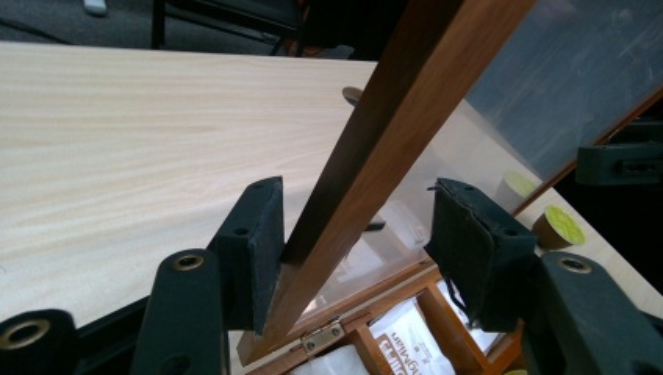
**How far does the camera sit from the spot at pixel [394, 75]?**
Its depth is about 6.5 centimetres.

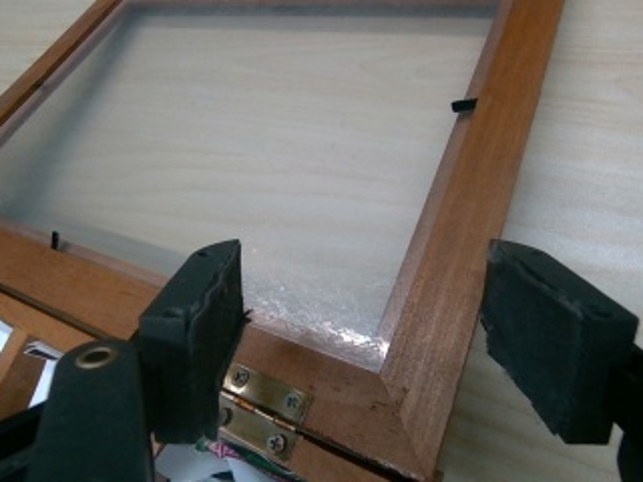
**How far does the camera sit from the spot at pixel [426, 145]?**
Its depth is about 17.5 centimetres.

